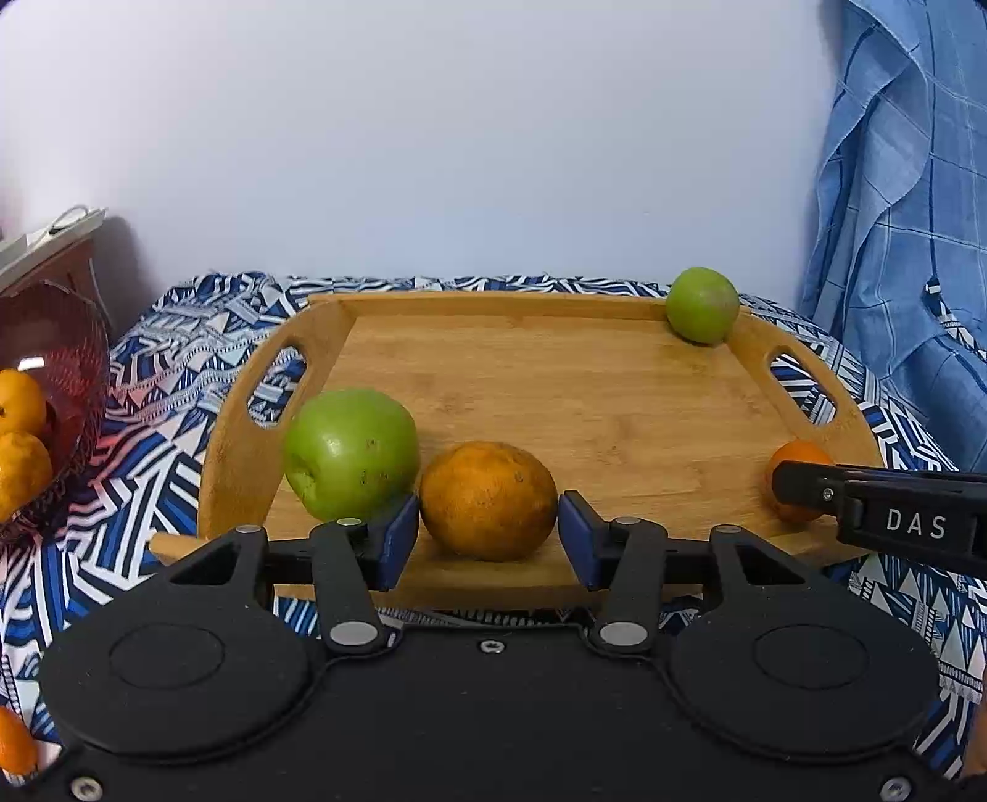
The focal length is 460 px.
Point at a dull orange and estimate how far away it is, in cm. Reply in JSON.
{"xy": [487, 498], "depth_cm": 14.9}
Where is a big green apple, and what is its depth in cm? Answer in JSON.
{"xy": [350, 453], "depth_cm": 16.0}
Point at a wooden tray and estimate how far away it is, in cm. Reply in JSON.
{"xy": [591, 401], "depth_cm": 26.9}
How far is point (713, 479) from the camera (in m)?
0.215
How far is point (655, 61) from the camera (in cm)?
38.6
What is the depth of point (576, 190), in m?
0.477
